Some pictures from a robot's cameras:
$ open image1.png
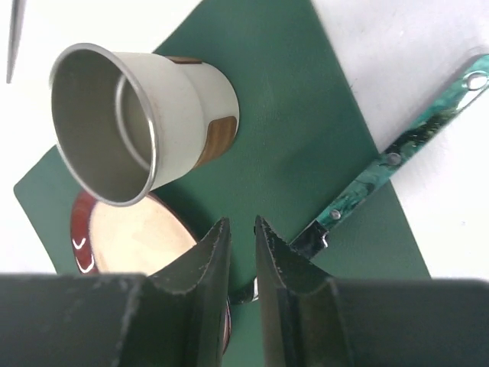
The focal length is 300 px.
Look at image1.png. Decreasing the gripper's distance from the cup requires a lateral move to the left.
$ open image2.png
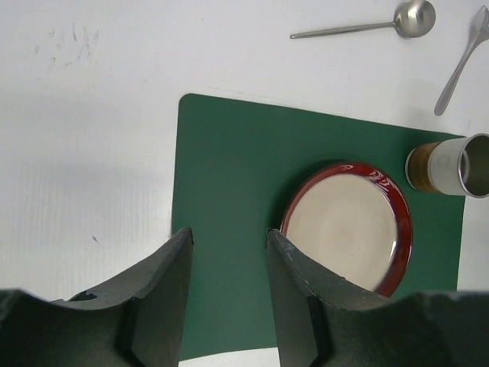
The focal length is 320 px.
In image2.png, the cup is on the right.
